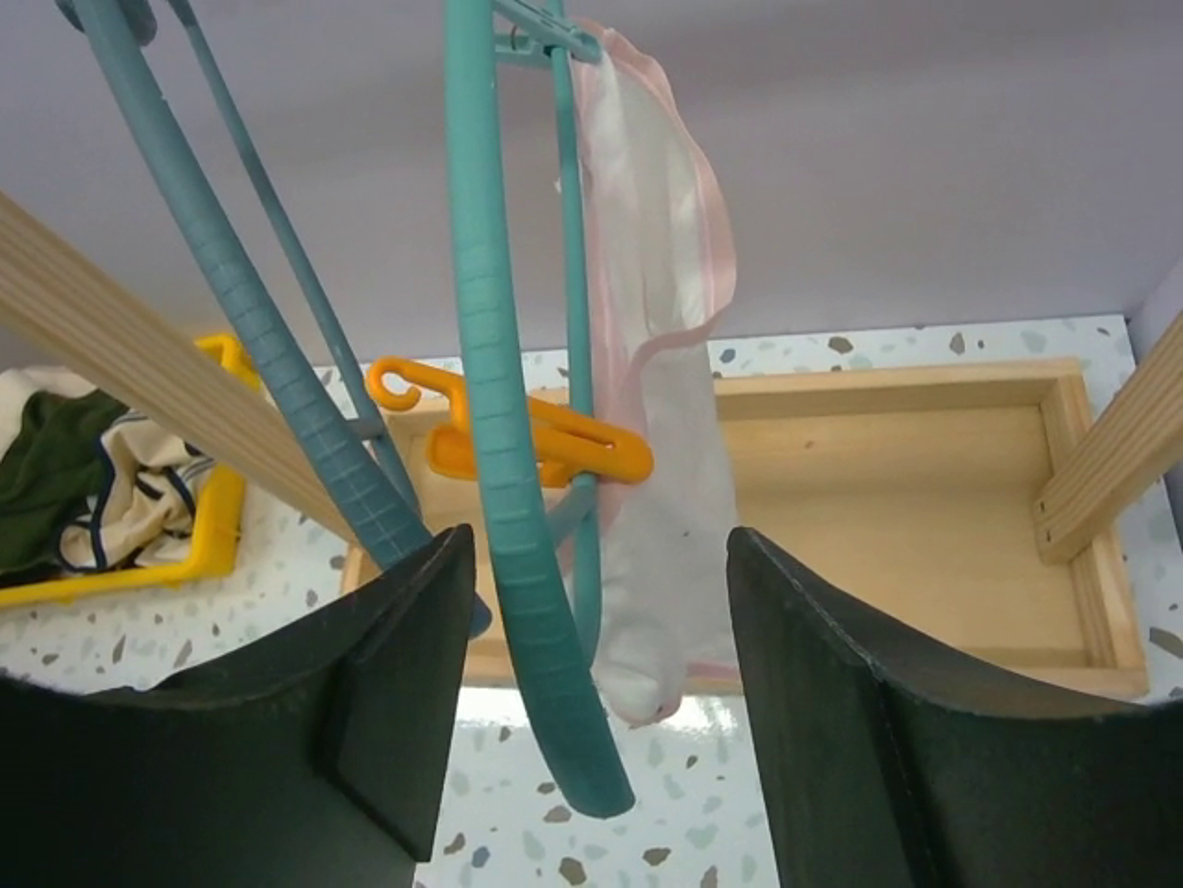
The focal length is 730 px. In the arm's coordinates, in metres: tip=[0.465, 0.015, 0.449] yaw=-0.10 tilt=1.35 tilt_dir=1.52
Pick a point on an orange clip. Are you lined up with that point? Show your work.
Orange clip: pixel (573, 443)
Going straight down, the gripper lands at: (599, 542)
Gap right in the image ≈ -0.010 m
Gap up in the image ≈ 0.032 m
Image right, in the arm's axes = (cos(yaw), sin(yaw)) = (cos(-0.10), sin(-0.10)) = (0.995, -0.100)
Image up, in the arm's axes = (-sin(yaw), cos(yaw)) = (0.100, 0.995)
Move = gap right × image right + gap up × image up = -0.010 × (0.995, -0.100) + 0.032 × (0.100, 0.995) = (-0.007, 0.033) m
New position = tip + move = (0.465, 0.015) + (-0.007, 0.033) = (0.458, 0.048) m
Length of the move = √((-0.007)² + 0.033²) = 0.034 m
Lined up (within 0.02 m)? 0.034 ≥ 0.02, so no
